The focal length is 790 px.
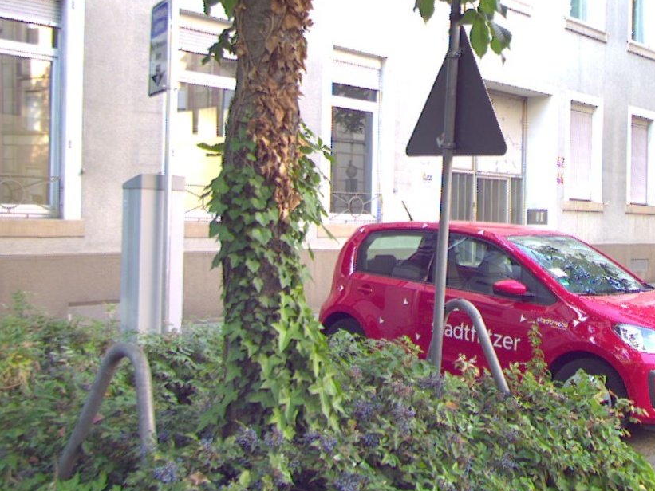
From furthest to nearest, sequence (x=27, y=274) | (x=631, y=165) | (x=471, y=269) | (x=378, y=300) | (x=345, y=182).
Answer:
(x=631, y=165) > (x=345, y=182) > (x=27, y=274) > (x=471, y=269) > (x=378, y=300)

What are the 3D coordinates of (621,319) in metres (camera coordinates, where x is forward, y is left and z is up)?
(5.18, -1.99, -0.48)

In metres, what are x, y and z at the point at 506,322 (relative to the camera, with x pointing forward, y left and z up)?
(5.86, -1.35, -0.55)

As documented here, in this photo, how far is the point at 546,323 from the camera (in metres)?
5.62

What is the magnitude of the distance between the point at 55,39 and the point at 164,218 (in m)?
27.3

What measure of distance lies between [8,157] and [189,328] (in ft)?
8.62

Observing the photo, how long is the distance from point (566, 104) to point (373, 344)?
32.0 feet

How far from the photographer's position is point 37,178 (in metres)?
8.87

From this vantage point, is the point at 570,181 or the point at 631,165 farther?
the point at 631,165

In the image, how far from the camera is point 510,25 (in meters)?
3.15

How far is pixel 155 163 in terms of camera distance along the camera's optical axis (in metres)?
36.2

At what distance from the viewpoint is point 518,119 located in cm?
1499

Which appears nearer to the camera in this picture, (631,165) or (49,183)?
(49,183)

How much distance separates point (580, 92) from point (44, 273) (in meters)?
10.8

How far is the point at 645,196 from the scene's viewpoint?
1738 cm

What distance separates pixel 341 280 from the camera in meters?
7.25

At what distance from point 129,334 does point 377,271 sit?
217cm

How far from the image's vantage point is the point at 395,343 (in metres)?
6.67

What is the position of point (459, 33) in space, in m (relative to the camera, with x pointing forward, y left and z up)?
(4.49, -0.77, 1.18)

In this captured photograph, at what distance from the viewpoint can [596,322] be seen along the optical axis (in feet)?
17.6

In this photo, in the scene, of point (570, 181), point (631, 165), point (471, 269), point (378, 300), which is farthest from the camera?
point (631, 165)

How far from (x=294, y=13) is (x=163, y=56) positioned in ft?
34.6
